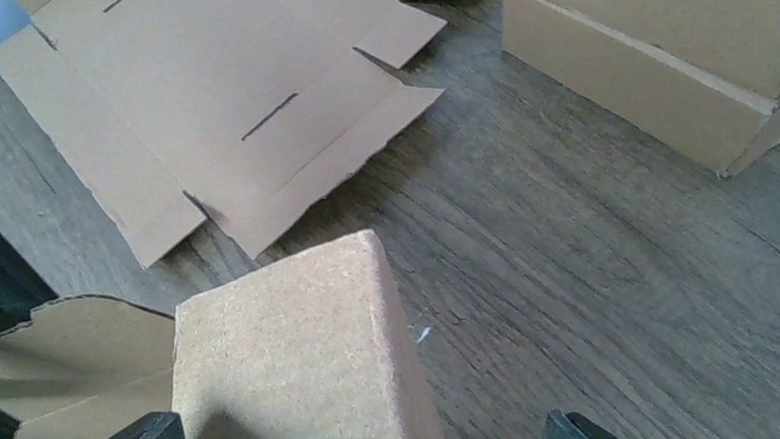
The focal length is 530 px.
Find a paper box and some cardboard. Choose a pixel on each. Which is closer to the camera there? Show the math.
Paper box: pixel (296, 386), depth ≈ 8.9 cm
Cardboard: pixel (722, 124), depth ≈ 29.8 cm
Depths: 8.9 < 29.8
Closer to the camera: paper box
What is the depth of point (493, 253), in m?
0.34
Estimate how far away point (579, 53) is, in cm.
34.7
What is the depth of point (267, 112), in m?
0.43
